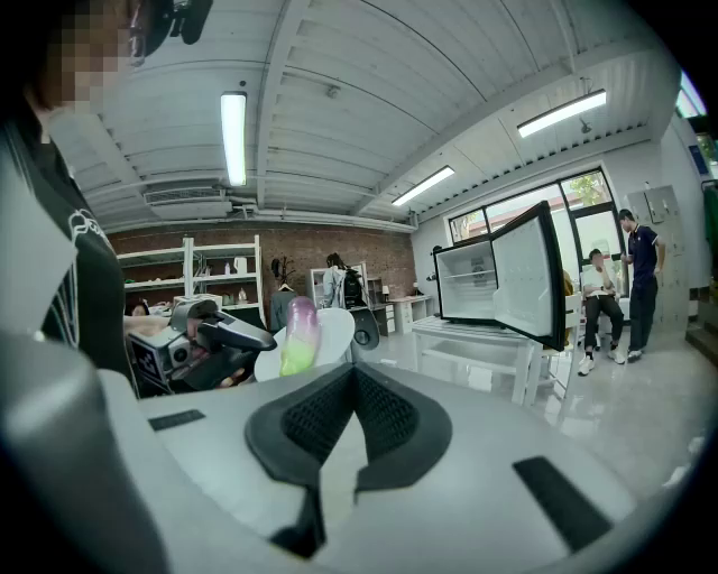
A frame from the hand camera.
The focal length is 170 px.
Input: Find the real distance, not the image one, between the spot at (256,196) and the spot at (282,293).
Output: 5.9 ft
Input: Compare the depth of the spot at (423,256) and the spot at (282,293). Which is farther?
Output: The spot at (423,256)
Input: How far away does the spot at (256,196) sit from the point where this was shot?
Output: 8.4 ft
